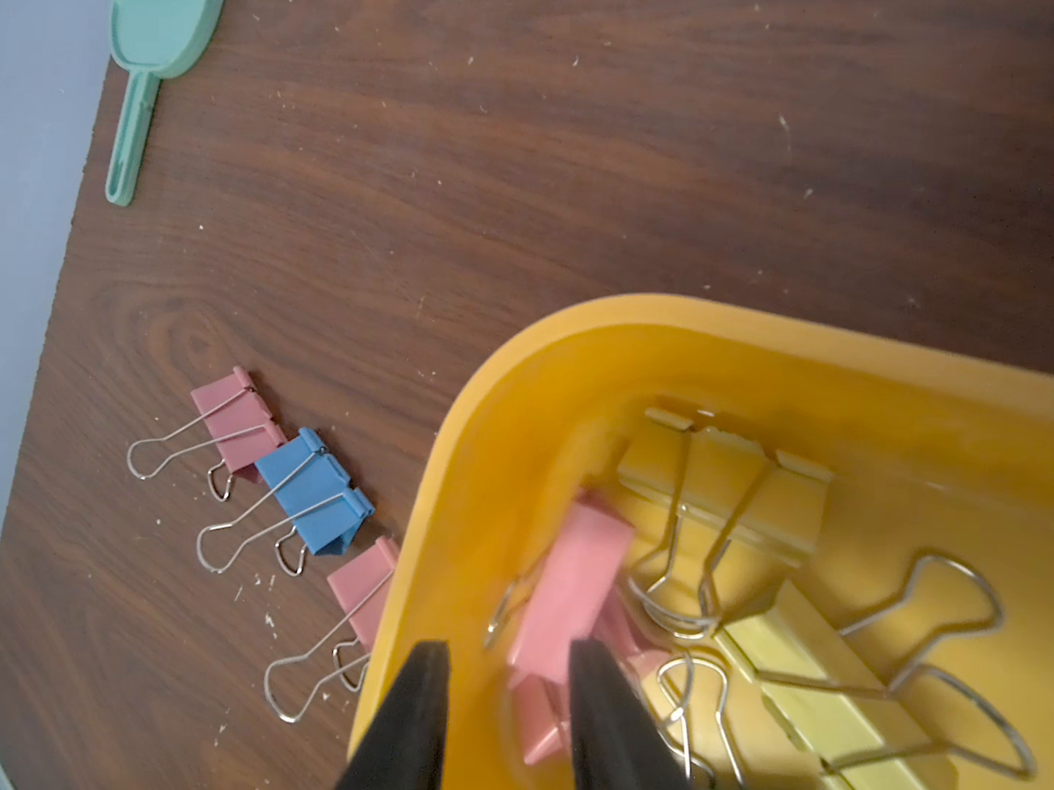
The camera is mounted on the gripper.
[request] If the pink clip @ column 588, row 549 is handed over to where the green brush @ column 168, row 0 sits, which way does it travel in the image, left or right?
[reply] Left.
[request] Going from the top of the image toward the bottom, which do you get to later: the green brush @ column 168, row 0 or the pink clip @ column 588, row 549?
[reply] The pink clip.
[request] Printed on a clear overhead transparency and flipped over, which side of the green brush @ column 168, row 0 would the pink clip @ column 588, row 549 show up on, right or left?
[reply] Left.
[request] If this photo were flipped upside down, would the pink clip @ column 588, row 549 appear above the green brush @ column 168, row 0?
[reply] Yes.
